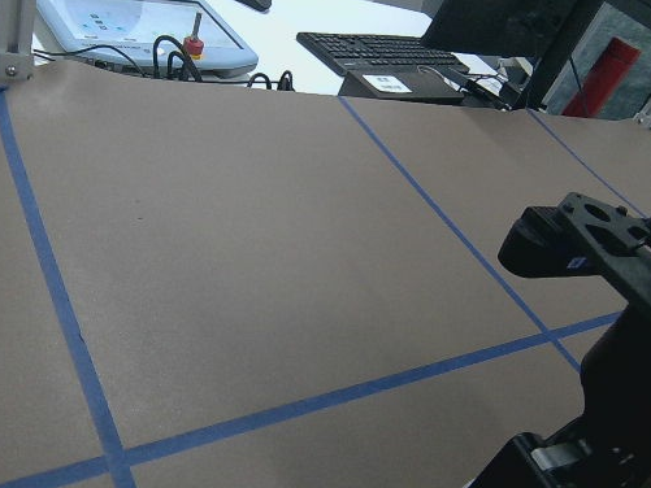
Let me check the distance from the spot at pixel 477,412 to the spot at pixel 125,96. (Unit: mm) 427 mm
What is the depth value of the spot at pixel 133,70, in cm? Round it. 81 cm
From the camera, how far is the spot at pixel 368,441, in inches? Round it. 15 in
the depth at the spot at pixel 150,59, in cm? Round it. 81 cm
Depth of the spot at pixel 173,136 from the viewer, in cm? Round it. 56 cm
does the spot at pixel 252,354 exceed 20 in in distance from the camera no
